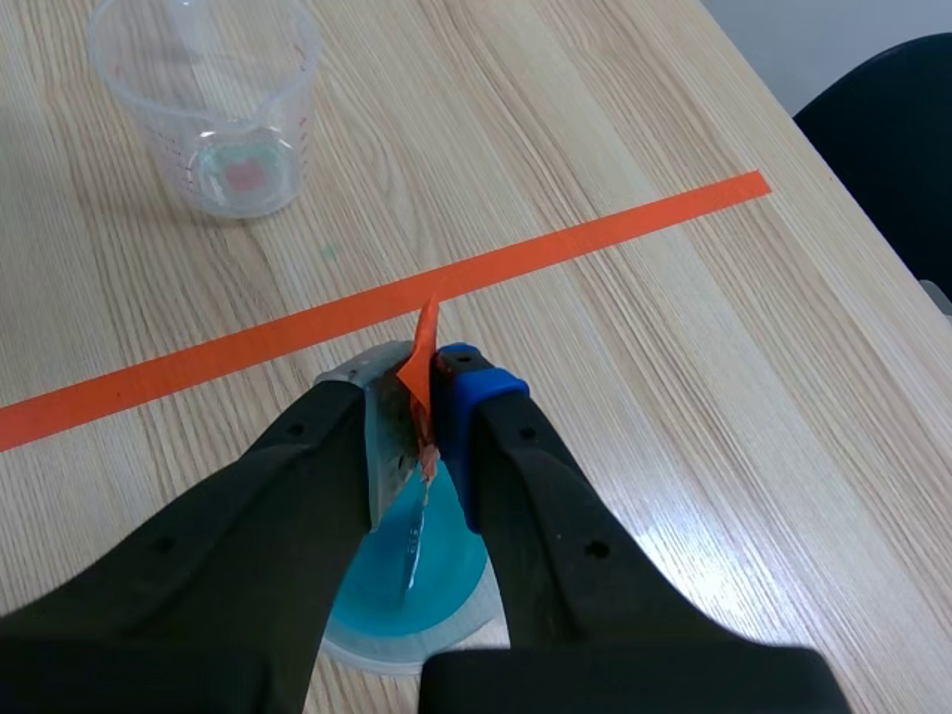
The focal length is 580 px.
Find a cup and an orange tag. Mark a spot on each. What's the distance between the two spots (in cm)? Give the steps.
Cup: at (213, 75), depth ≈ 33.5 cm
Orange tag: at (414, 372), depth ≈ 11.1 cm
Offset across the image ≈ 22.0 cm
Depth offset = 33.5 - 11.1 = 22.4 cm
Total distance = sqrt(offset across the image^2 + depth offset^2) = sqrt(22.0^2 + 22.4^2) = 31.4 cm
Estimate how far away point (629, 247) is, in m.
0.37
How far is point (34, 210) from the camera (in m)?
0.30
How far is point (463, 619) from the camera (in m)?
0.26
